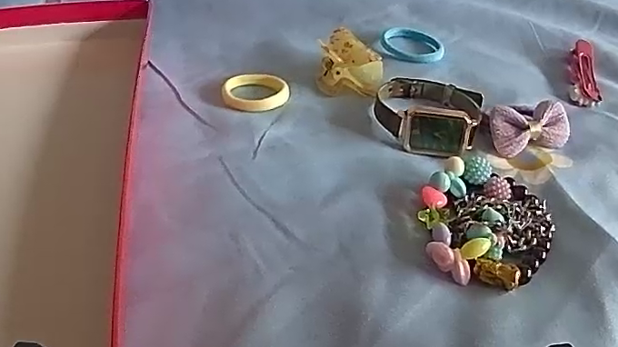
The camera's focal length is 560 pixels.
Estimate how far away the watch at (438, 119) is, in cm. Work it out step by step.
True size: about 5.5 cm
Edges: (374, 108), (477, 126)
Size in pixels = sqrt((477 - 374)^2 + (126 - 108)^2) = 105 px
Distance from the camera = focal length * true size / size in pixels = 560 * 5.5 / 105 = 29.3 cm
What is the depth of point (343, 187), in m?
0.254
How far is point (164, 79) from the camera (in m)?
0.334
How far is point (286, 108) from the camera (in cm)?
30.6
